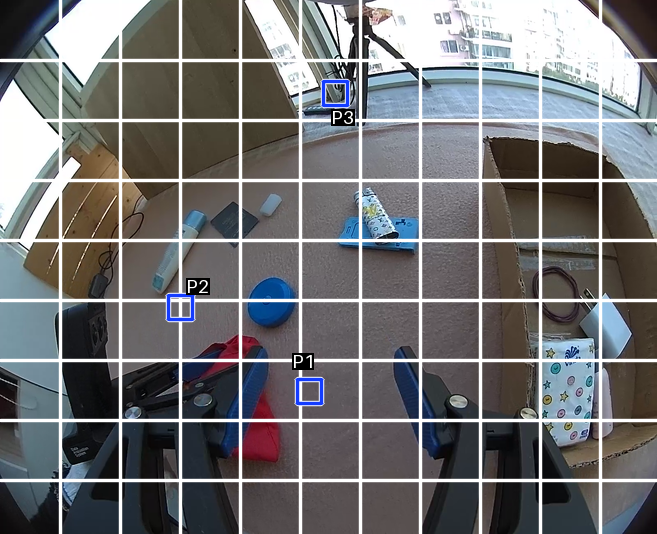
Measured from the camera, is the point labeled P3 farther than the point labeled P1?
yes
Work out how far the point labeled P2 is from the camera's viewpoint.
0.311 m
